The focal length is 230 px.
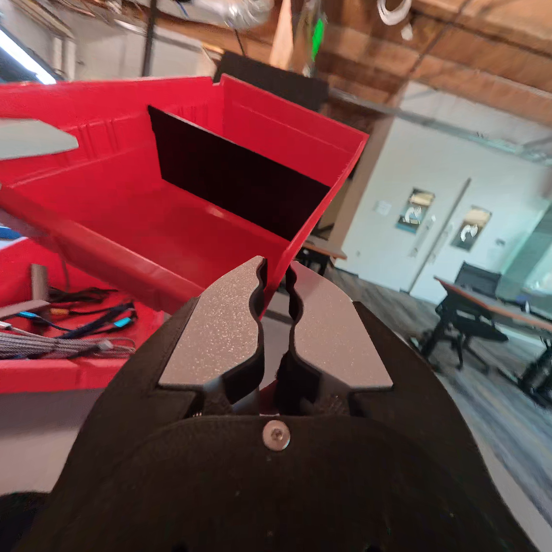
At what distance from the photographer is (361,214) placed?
15.059ft

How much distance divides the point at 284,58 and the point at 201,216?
300.2cm

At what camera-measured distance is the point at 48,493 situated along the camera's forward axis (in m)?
0.186

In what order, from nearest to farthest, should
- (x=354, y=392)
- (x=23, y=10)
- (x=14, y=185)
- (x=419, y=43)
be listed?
(x=354, y=392) → (x=14, y=185) → (x=419, y=43) → (x=23, y=10)

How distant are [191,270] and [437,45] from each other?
184.61 inches

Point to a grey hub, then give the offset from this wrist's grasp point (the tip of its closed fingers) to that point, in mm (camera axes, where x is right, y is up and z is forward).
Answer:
(24, 307), offset (-345, -52, 173)

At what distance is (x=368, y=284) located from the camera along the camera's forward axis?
4.641 meters

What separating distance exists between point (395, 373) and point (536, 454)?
254.9cm

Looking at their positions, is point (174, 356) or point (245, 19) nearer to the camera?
point (174, 356)

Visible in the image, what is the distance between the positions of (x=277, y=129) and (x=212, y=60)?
19.134 feet

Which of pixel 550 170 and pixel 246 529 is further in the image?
pixel 550 170

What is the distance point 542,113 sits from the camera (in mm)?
3303

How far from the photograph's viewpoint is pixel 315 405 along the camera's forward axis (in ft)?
0.240

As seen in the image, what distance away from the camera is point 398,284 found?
15.996 feet

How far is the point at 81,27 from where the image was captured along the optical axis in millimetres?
4093

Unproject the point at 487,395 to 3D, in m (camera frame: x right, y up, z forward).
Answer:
(1.866, -1.055, 2.041)

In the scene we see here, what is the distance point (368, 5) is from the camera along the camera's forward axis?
2.814 meters

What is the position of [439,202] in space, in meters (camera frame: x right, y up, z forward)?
(3.078, 1.376, 4.354)
